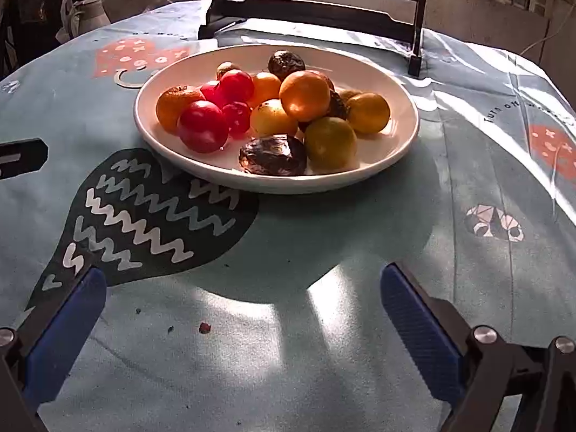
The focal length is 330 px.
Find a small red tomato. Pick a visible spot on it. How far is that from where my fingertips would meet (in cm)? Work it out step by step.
Where the fingertips would meet: pixel (248, 262), depth: about 12.9 cm
Small red tomato: pixel (202, 127), depth: about 24.4 cm
Forward = object depth - fingertip depth = 24.4 - 12.9 = 11.5 cm
Right of the fingertips: about -3.3 cm
Down from the fingertips: about -6.9 cm
Total distance = sqrt(forward^2 + right^2 + down^2) = sqrt(11.5^2 + (-3.3)^2 + (-6.9)^2) = 13.8 cm
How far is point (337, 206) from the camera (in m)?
0.219
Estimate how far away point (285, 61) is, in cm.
35.8
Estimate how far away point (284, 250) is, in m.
0.195
